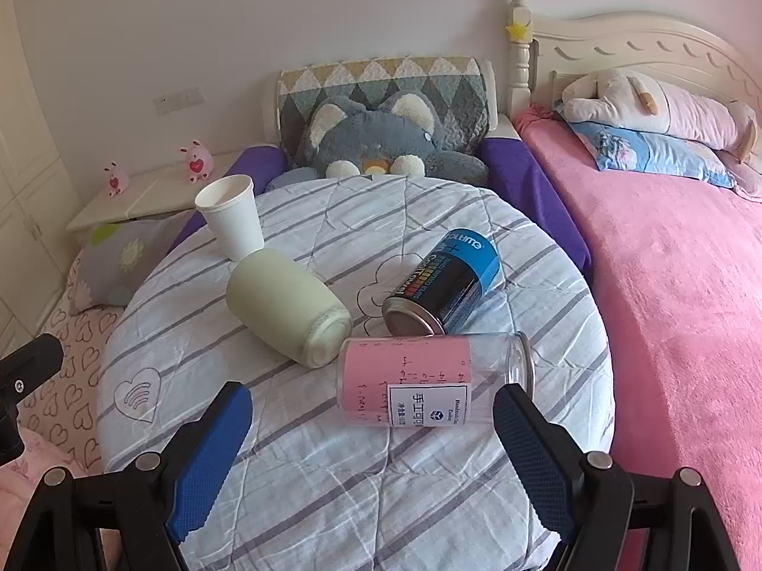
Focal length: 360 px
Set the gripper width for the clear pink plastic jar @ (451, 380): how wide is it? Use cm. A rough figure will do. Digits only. 6
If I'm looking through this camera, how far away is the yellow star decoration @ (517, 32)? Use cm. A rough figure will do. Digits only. 87
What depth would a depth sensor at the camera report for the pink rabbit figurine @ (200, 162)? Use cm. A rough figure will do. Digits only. 121
